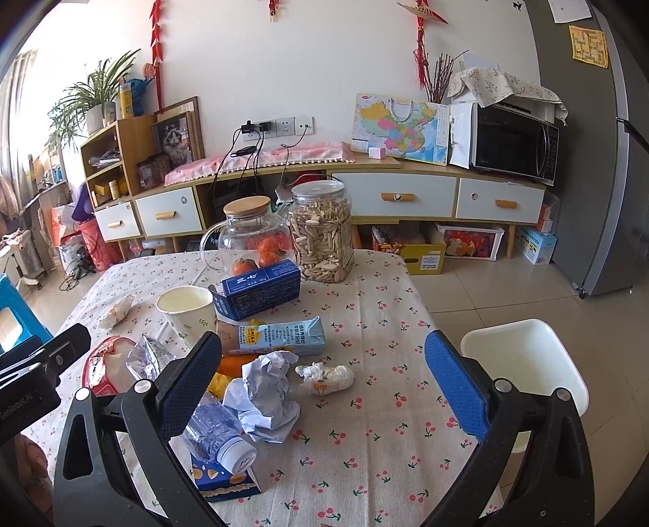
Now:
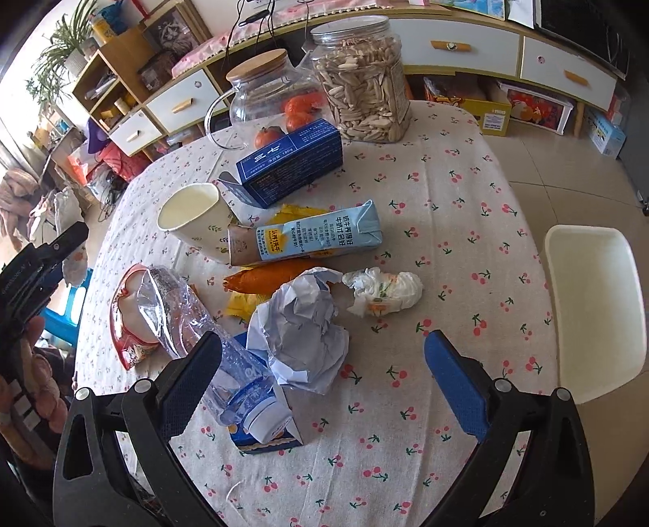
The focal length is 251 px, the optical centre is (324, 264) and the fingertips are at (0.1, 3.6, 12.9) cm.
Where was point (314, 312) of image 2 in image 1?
[278, 380]
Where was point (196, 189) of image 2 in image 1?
[192, 289]
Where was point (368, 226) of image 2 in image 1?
[316, 332]
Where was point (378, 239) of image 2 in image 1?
[322, 342]
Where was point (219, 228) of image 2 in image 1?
[206, 323]
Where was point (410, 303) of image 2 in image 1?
[344, 385]
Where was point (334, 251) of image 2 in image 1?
[292, 348]
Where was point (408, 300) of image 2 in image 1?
[343, 383]
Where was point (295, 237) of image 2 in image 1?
[266, 335]
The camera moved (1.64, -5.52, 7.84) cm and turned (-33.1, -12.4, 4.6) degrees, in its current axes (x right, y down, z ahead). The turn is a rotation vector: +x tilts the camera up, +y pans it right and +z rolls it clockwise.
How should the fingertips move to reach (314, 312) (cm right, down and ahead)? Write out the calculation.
Match in image 1: (278, 380)
Lens distortion: too large to triangulate
Depth ≈ 14.1 cm
Right of the camera = (x − centre x) × depth / focal length = (314 − 324) × 14.1 / 251 = -0.6 cm
Down from the camera = (y − centre y) × depth / focal length = (312 − 264) × 14.1 / 251 = 2.7 cm
From the fingertips = (right, down, depth) − fingertips = (-0.6, 2.7, 14.1) − (0.1, 3.6, 12.9) = (-0.7, -0.9, 1.2) cm
Is that point where the fingertips would close? maybe
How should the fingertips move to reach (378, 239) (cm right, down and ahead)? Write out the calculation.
Match in image 1: (322, 342)
Lens distortion: too large to triangulate
Depth ≈ 17.4 cm
Right of the camera = (x − centre x) × depth / focal length = (378 − 324) × 17.4 / 251 = 3.7 cm
Down from the camera = (y − centre y) × depth / focal length = (239 − 264) × 17.4 / 251 = -1.7 cm
From the fingertips = (right, down, depth) − fingertips = (3.7, -1.7, 17.4) − (0.1, 3.6, 12.9) = (3.6, -5.3, 4.5) cm
Is that point where the fingertips would close? no
